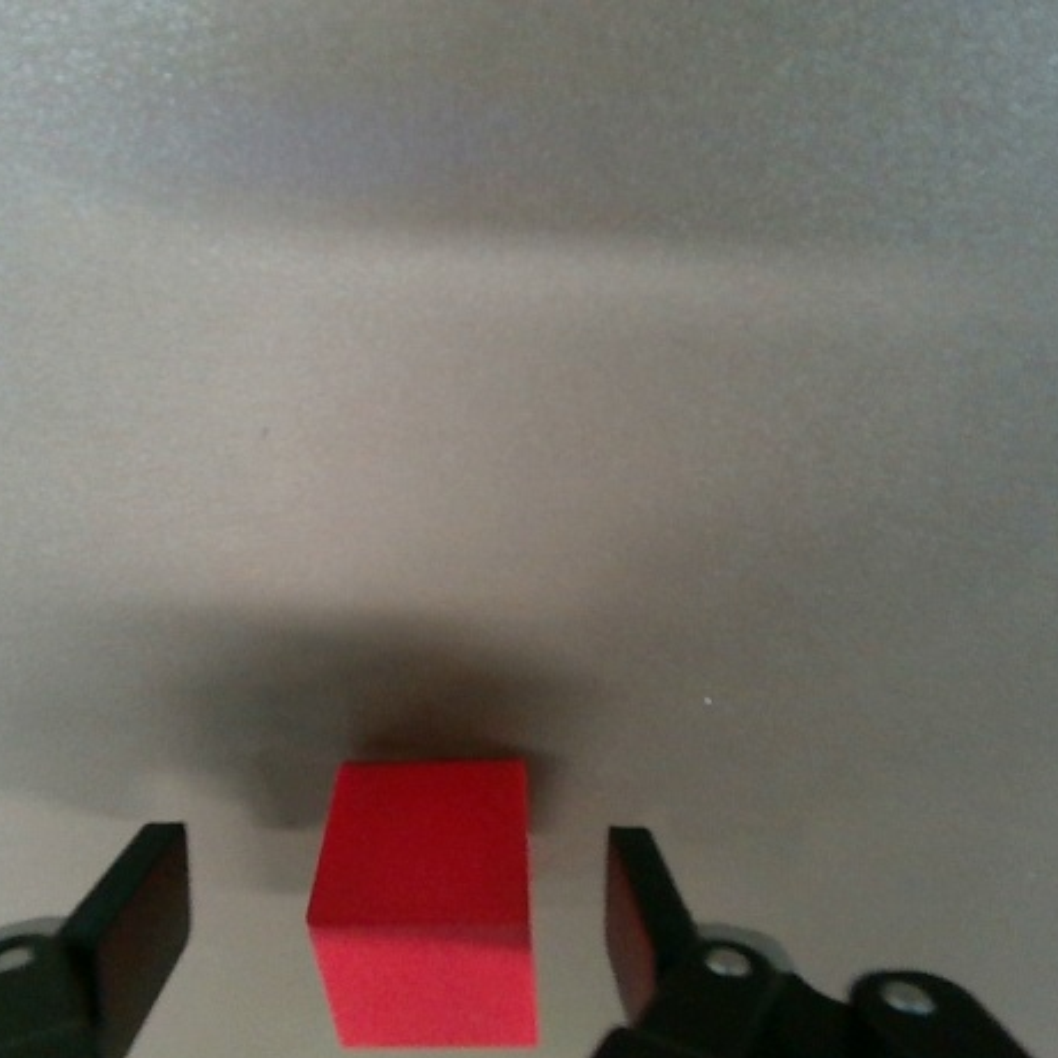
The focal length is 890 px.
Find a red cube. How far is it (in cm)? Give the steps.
Pixel: (423, 900)
Opposite edges: (417, 763), (423, 1046)
Size in pixels = sqrt((423 - 417)^2 + (1046 - 763)^2) = 283 px
Real size: about 4.5 cm
Distance from the camera = focal length * real size / size in pixels = 890 * 4.5 / 283 = 14.2 cm
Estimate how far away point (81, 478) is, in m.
0.132
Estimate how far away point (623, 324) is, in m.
0.116
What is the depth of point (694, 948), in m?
0.113
